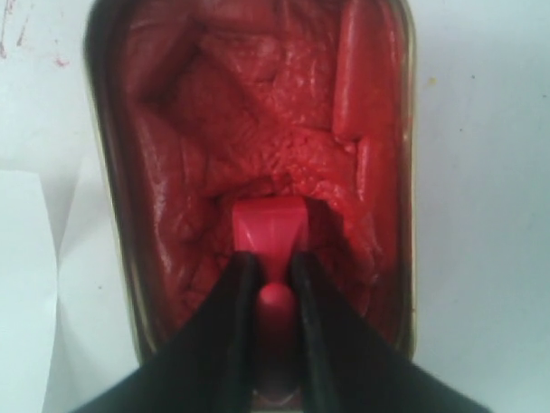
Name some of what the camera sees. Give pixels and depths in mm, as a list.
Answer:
- red stamp [267,225]: 113 mm

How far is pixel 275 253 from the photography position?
0.370ft

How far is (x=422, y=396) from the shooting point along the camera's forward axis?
6.4 cm

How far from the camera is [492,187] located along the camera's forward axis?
169 mm

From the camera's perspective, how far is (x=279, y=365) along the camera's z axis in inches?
4.17

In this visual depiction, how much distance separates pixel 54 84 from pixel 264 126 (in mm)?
78

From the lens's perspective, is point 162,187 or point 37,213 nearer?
point 162,187

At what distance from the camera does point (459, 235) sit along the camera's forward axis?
17.2 centimetres

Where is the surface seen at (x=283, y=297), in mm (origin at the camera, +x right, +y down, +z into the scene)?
(2, 20, 102)

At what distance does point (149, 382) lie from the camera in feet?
0.219

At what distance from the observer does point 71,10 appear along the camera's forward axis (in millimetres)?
149

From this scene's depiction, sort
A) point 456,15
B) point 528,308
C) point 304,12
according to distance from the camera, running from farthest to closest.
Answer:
point 528,308, point 456,15, point 304,12

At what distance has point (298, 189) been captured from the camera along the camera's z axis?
0.445 ft

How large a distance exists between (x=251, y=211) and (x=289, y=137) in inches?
1.20

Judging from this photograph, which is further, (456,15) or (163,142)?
(456,15)

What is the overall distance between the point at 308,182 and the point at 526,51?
0.321 ft

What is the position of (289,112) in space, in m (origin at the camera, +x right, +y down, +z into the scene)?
(0.004, -0.028, 0.132)

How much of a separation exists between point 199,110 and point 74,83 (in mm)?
52
